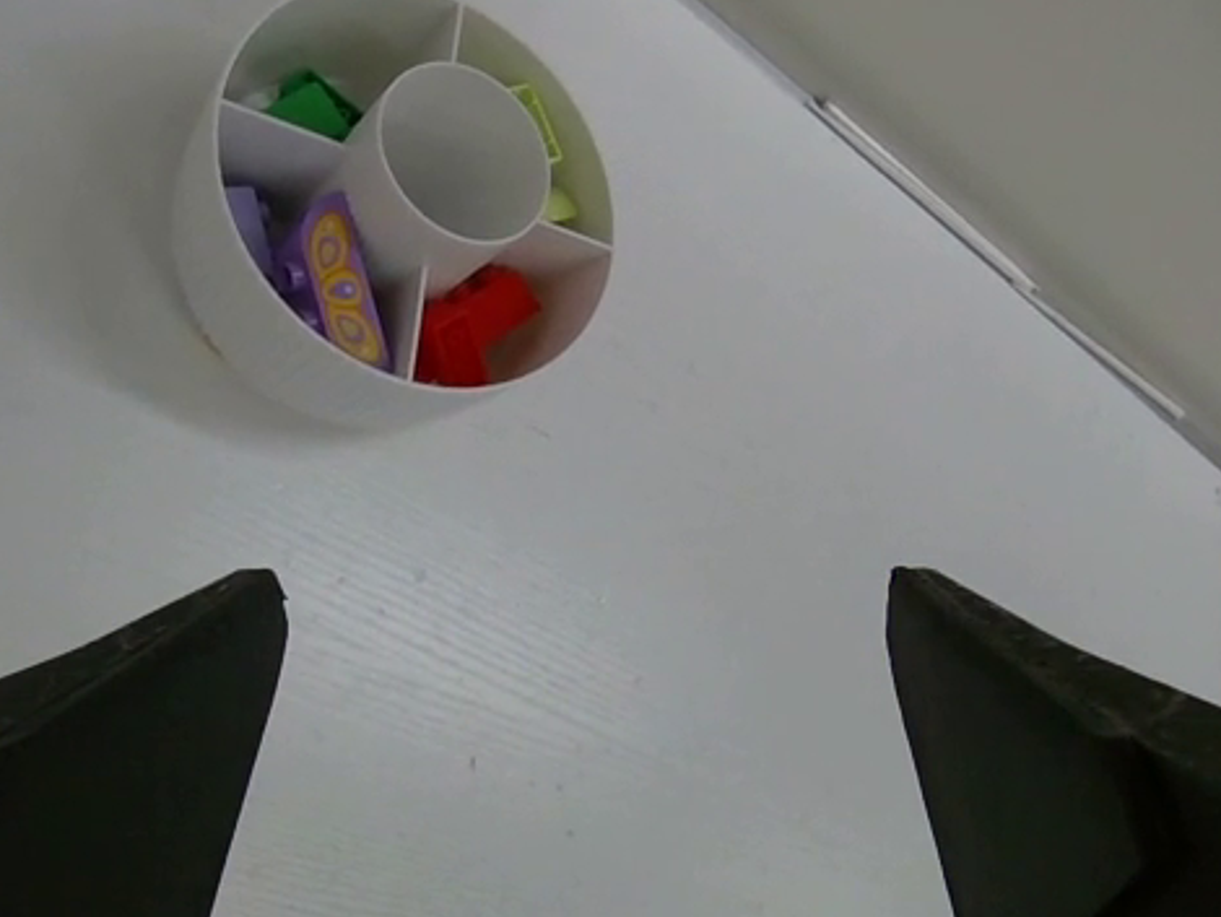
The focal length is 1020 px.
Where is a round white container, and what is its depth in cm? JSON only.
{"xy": [445, 177], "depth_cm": 37.8}
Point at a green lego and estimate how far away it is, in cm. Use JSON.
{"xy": [307, 102], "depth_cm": 35.9}
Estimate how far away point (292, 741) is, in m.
0.380
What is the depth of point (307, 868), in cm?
37.5
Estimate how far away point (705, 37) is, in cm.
57.1
